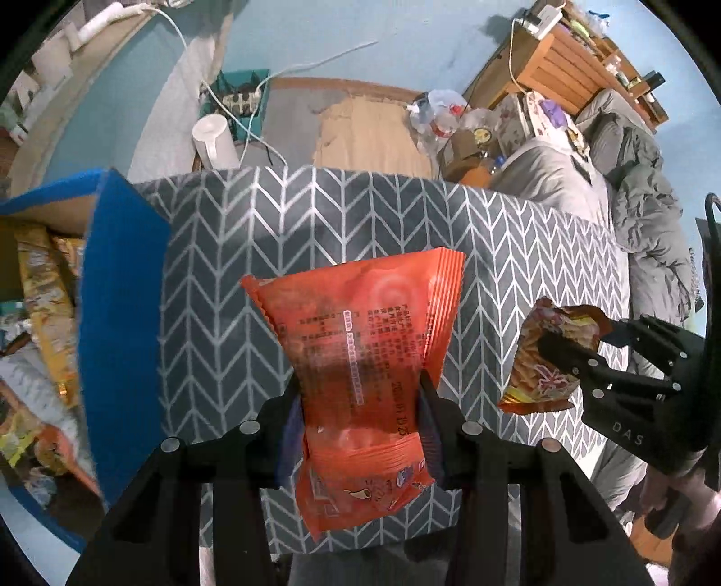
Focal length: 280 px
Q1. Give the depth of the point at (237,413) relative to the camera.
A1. 209 mm

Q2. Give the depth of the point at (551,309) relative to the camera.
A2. 140 mm

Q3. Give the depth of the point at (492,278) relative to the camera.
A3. 271 mm

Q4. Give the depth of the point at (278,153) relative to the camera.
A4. 936 mm

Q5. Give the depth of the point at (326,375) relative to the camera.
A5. 109 mm

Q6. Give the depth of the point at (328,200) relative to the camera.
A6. 243 mm

